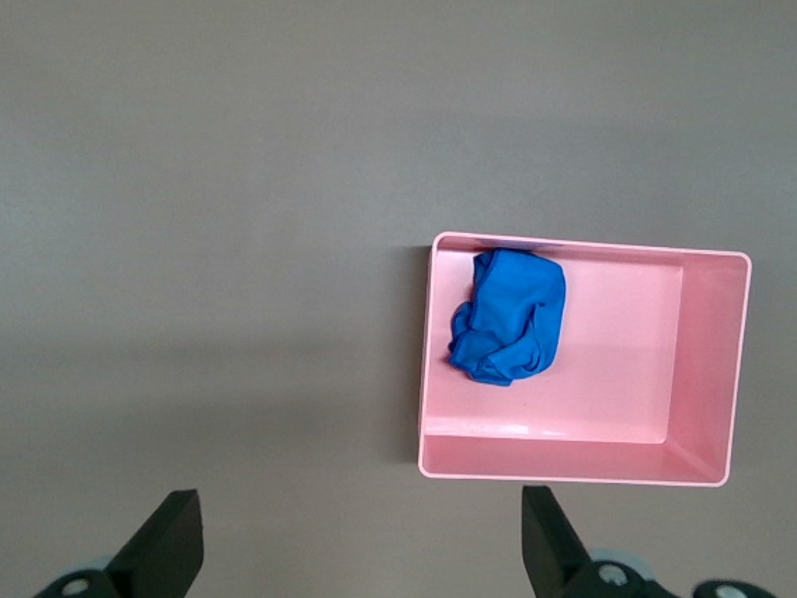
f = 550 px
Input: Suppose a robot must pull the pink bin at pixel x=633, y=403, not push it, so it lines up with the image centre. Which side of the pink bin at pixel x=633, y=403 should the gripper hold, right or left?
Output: Left
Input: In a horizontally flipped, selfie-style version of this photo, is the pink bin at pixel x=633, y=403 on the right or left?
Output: Left
